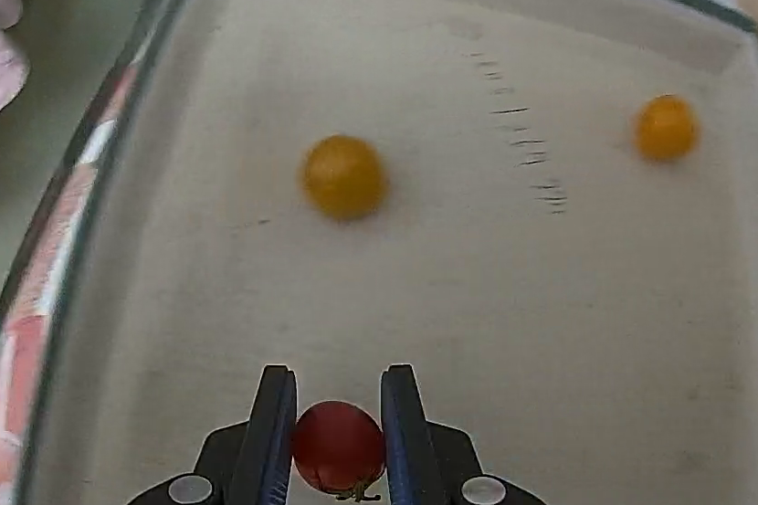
**the orange fruit near (345, 184), width
Give it in cm.**
2.2 centimeters

**Which is nearer in depth, the white tray or the red cherry tomato near (335, 440)?**
the red cherry tomato

